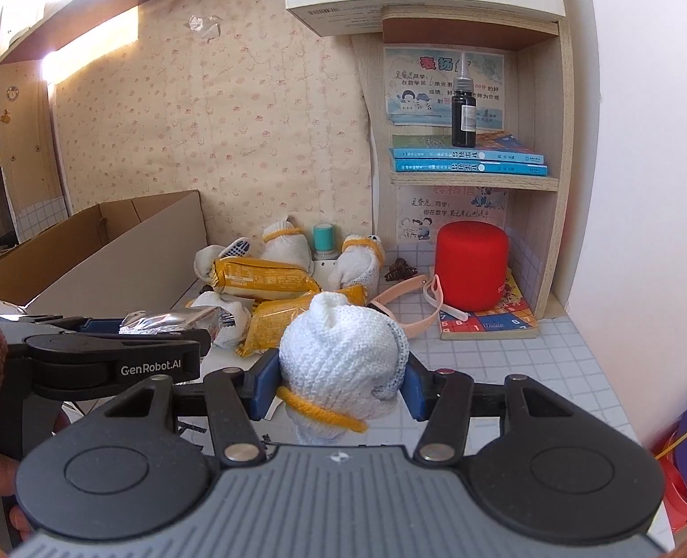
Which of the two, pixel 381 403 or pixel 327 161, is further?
pixel 327 161

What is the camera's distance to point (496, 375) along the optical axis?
25.4 cm

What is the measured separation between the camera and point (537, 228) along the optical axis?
30.1 cm

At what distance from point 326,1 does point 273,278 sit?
0.266 meters

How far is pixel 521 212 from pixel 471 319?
0.145 m

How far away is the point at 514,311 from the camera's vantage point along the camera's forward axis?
0.310m

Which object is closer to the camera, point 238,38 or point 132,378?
point 132,378

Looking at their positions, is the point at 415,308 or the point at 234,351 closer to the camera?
the point at 234,351

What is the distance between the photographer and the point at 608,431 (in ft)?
0.166

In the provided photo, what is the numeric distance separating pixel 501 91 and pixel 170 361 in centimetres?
40.2

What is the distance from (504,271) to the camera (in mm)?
301

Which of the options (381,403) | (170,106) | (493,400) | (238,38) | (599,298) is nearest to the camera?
(493,400)

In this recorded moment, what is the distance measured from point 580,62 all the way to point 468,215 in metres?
0.236

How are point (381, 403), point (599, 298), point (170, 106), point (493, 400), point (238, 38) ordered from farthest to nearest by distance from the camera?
point (170, 106)
point (238, 38)
point (599, 298)
point (381, 403)
point (493, 400)

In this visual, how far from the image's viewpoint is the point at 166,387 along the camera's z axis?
0.255 ft

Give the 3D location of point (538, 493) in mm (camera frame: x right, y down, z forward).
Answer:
(33, 36, 40)

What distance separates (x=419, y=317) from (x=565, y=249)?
0.624 feet

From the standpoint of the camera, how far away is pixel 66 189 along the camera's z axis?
45.7 centimetres

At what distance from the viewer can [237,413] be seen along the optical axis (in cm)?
7.1

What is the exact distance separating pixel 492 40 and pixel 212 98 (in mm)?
345

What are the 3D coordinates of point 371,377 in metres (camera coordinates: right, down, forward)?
(0.009, 0.033, 0.107)

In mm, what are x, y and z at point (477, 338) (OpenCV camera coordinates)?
(128, 57, 296)

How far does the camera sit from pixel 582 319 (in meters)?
0.288
